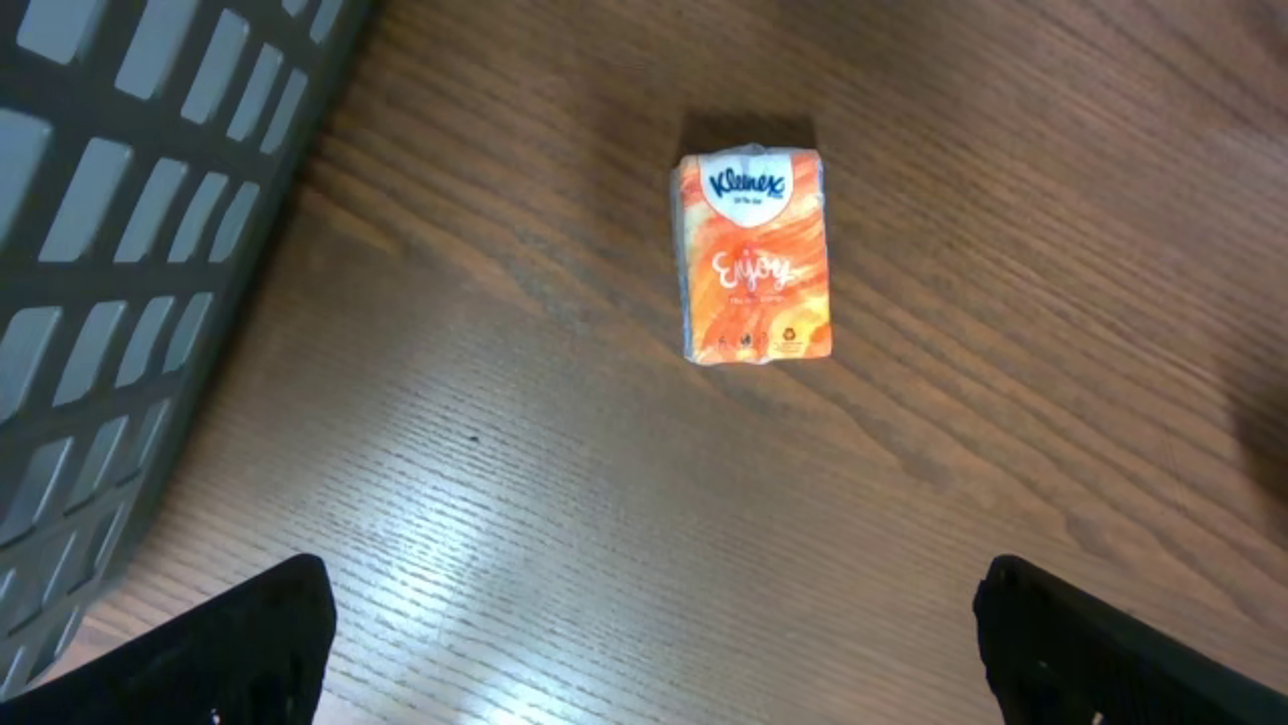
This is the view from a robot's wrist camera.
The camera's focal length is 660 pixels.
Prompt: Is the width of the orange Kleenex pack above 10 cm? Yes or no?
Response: no

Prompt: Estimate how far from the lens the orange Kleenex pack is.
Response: around 22.9 cm

